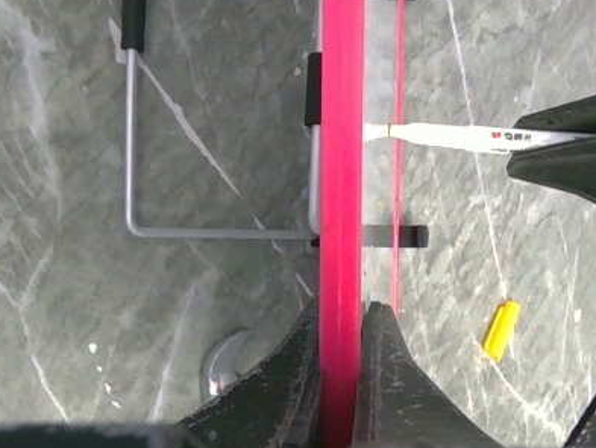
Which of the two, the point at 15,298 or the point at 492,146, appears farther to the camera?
the point at 15,298

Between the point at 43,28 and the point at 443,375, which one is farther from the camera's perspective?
the point at 443,375

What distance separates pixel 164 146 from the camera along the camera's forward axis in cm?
32.2

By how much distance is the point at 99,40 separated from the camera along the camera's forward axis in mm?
305

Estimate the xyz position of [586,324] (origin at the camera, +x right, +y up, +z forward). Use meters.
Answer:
(0.235, -0.082, 0.507)

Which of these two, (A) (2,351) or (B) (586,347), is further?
(B) (586,347)

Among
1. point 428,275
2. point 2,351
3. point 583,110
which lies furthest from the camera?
point 428,275

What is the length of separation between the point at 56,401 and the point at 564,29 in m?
0.42

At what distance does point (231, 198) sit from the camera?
0.34 meters

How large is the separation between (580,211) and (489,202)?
0.348ft

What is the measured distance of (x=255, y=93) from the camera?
1.133ft

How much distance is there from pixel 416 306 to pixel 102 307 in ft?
0.63

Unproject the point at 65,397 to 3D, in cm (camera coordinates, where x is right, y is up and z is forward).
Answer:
(-10.2, -7.7, 30.3)

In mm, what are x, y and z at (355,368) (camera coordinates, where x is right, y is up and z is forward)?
(9, -22, 100)

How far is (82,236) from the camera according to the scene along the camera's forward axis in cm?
30.5

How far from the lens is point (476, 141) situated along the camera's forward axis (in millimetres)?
244

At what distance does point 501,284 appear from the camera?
45.0 cm

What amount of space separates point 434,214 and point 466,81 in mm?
92

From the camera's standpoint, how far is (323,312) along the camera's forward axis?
104 mm

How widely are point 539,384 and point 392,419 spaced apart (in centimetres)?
44.3

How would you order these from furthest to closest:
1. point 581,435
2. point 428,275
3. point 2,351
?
point 581,435
point 428,275
point 2,351

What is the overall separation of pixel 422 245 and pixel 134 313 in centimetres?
16.4

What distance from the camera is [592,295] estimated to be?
508mm
